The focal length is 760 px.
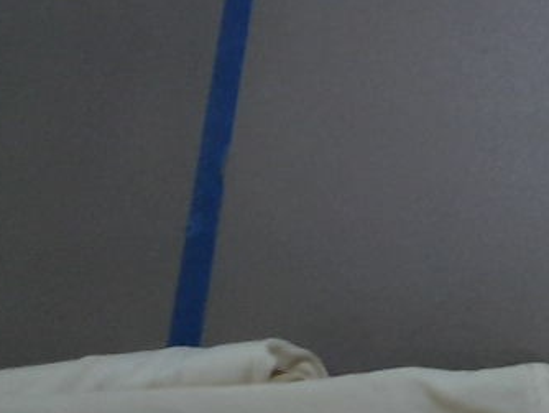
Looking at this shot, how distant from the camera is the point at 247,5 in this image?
28.0cm

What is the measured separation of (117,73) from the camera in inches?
10.77

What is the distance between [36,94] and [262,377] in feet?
0.419

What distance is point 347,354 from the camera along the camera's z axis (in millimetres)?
237

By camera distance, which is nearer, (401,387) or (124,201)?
(401,387)

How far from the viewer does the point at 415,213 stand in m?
0.250

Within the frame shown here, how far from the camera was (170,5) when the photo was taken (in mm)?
281

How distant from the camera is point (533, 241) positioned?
244mm

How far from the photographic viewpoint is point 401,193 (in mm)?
253

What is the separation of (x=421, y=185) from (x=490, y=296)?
1.73 inches

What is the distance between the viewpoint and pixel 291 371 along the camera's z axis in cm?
22.4

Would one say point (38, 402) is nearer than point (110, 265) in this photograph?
Yes

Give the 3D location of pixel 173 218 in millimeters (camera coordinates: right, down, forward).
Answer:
(-33, 4, 255)

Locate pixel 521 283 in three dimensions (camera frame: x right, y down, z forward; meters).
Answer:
(0.080, 0.025, 0.240)

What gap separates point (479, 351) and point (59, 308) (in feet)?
0.434

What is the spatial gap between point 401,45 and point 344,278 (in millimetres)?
89

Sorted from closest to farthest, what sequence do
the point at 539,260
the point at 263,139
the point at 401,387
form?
the point at 401,387, the point at 539,260, the point at 263,139

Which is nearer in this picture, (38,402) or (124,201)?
(38,402)

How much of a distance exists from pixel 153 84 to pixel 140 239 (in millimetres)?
56

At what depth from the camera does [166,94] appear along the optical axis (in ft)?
0.885

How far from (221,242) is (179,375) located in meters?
0.046

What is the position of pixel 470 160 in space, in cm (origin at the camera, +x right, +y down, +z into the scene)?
(6.7, -1.6, 25.5)

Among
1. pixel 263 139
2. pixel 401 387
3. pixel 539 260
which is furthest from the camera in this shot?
pixel 263 139
